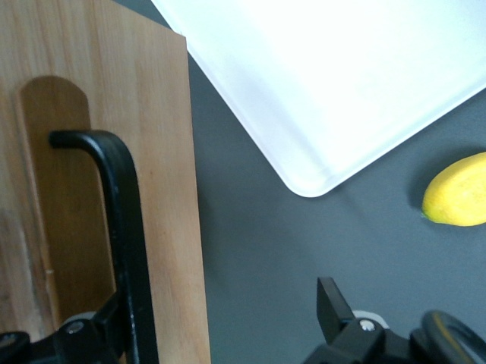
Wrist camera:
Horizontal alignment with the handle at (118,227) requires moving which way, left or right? left
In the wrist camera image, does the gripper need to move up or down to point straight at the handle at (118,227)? up
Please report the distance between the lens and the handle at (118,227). 0.111 metres
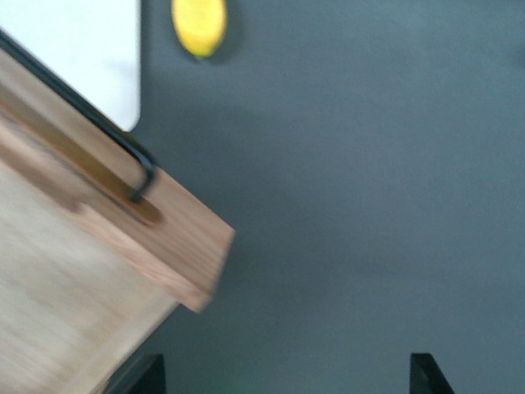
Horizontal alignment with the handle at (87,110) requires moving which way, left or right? left
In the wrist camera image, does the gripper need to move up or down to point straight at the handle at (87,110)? up
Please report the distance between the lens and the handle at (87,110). 0.249 metres
